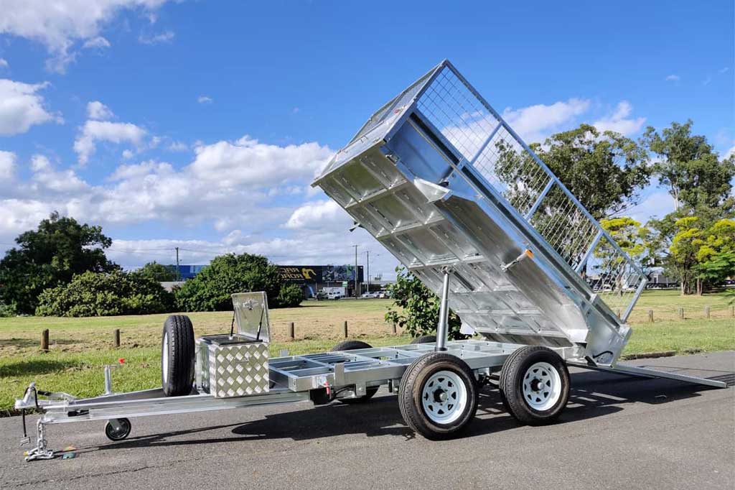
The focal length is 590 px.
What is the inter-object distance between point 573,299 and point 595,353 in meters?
0.91

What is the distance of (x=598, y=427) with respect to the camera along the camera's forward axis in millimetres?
6441

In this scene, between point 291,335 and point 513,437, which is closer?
point 513,437

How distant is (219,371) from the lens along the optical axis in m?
5.49

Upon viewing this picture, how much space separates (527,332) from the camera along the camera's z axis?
25.9 feet

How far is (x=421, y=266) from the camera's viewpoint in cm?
809

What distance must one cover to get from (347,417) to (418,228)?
7.97ft

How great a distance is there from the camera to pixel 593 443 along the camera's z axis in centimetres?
575

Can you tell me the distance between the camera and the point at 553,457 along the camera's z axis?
5.32 m

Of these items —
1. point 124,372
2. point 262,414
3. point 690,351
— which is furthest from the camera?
point 690,351

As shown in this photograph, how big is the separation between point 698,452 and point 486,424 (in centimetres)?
207

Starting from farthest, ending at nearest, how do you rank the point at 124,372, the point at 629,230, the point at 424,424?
the point at 629,230 > the point at 124,372 > the point at 424,424

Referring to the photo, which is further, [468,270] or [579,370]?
[579,370]

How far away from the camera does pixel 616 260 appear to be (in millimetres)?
7379

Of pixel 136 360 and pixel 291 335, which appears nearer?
pixel 136 360

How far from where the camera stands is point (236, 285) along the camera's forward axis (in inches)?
1596

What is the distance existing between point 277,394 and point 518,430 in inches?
103

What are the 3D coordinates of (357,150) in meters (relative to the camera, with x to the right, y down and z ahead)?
(-0.10, -1.00, 6.27)

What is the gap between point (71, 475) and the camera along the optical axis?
4.95 meters

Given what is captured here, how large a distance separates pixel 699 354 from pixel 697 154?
46.8 meters

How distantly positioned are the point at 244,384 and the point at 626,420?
4322 mm

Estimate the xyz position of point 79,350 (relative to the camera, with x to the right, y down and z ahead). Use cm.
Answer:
(-764, 281, 1570)

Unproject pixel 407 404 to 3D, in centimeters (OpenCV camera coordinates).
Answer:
(39, 156, 579)
